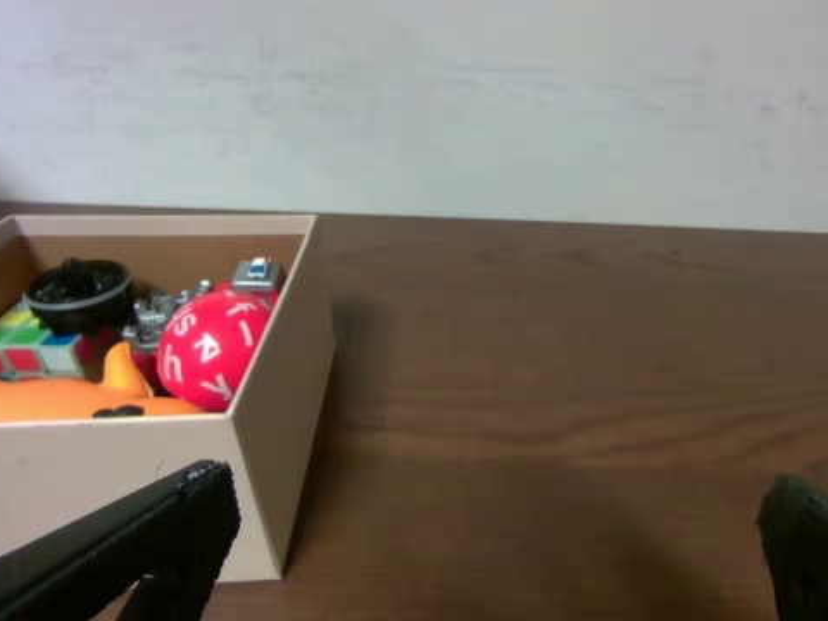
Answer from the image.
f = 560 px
1. Give me the fingertip distance to the red ball.
approximately 23 cm
2. Left/right offset of the multicoloured plastic puzzle cube with respect to the end effector?
left by 26 cm
3. tcp to the multicoloured plastic puzzle cube along the approach axis, how far
approximately 19 cm
